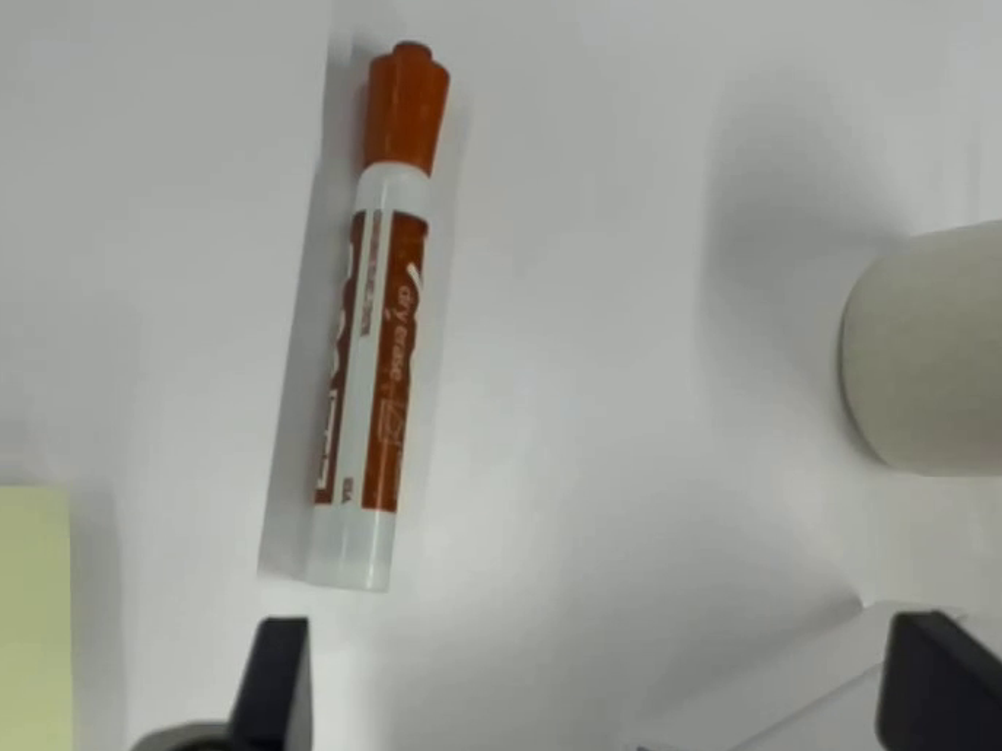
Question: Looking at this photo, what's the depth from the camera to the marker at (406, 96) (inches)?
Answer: 9.0 in.

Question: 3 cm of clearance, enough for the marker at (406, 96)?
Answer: Yes.

